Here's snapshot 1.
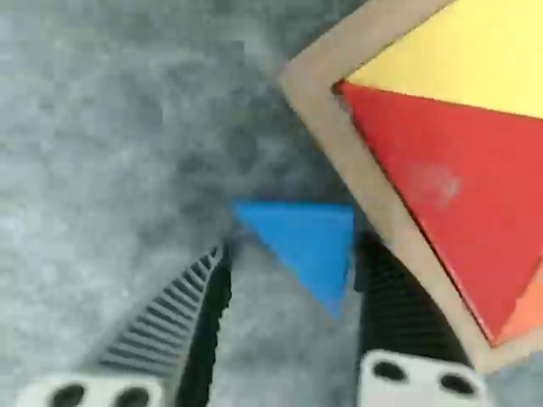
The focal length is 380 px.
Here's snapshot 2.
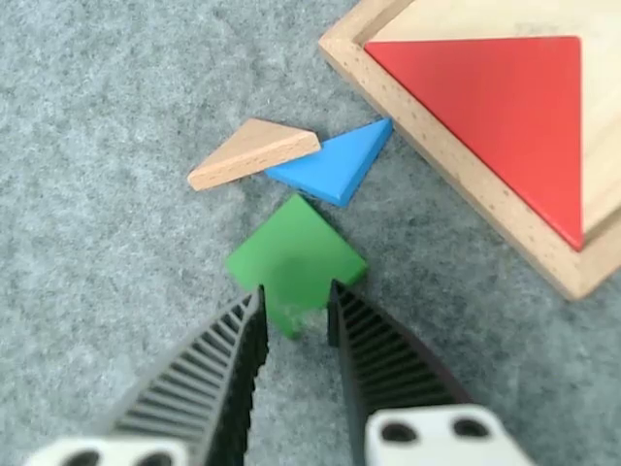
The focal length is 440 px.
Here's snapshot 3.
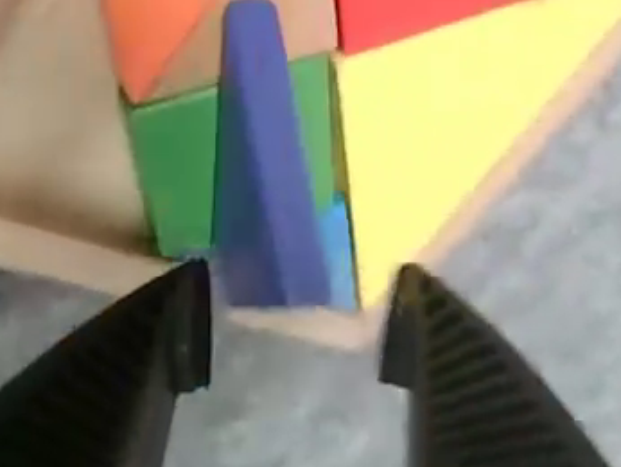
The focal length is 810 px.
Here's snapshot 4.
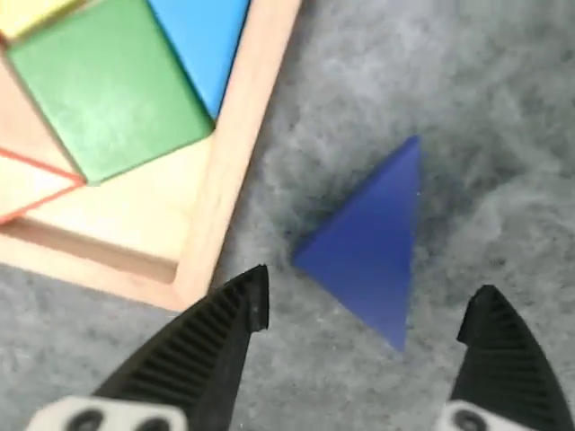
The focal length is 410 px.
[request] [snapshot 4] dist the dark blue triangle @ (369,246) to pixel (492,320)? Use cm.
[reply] Straight line: 3.5 cm.
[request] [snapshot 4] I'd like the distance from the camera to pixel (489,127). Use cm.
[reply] About 11.0 cm from the camera.
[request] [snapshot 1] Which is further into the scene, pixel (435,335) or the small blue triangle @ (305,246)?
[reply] Looks like the small blue triangle @ (305,246).
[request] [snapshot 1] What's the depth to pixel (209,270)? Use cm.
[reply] 10.7 cm or so.
